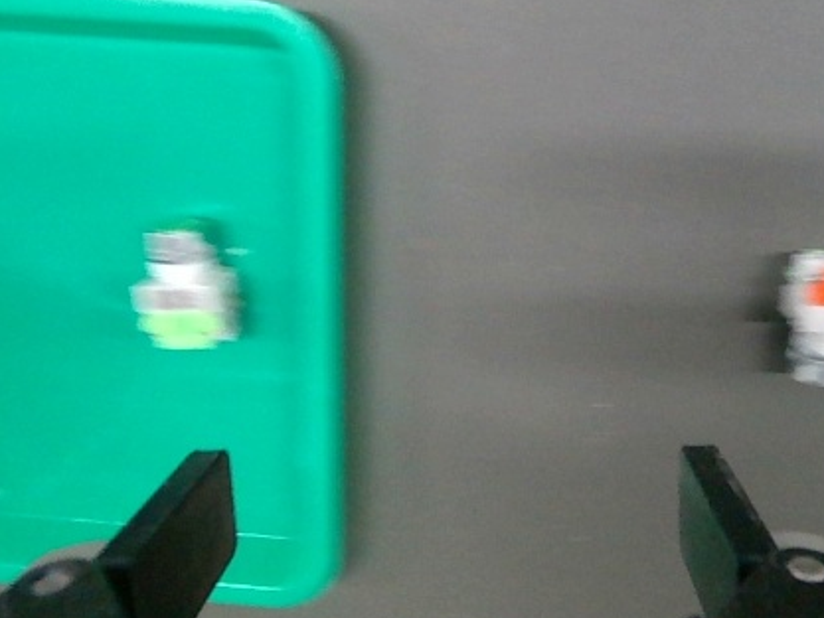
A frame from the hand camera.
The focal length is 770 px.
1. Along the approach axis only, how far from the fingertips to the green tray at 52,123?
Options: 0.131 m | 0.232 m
0.232 m
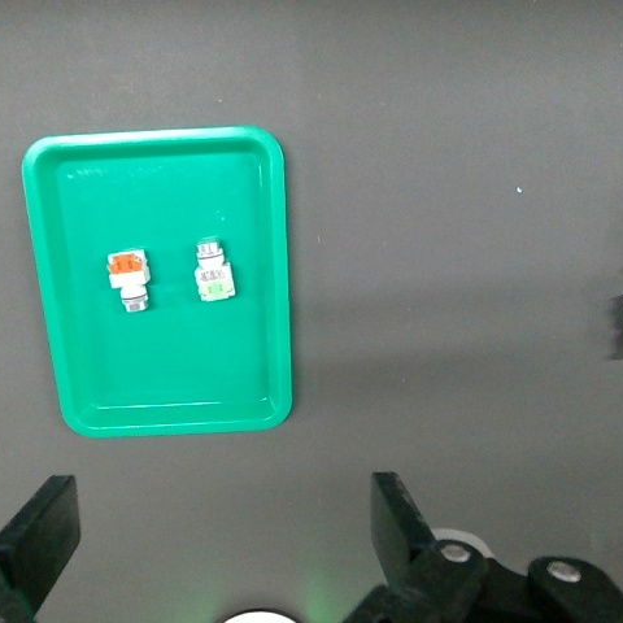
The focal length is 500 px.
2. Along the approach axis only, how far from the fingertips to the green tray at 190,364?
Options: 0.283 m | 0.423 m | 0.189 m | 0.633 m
0.423 m
